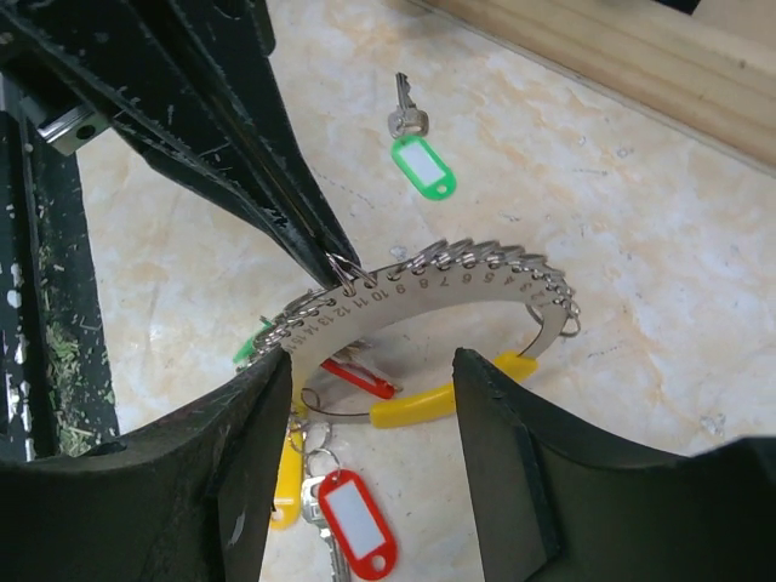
Based on the image, should the gripper go right or left to line up with the green tag near (414,154)? -> right
In the wrist camera image, which vertical direction is the green tag near (414,154) from the red tag near (357,521)? Reply with down or up. -> up
If the gripper moves 20 cm straight forward, do its fingertips overshoot the position level with the green tag near (414,154)? -> yes
Is the red tag near (357,521) left or right of the fingertips from this viewpoint? -> left
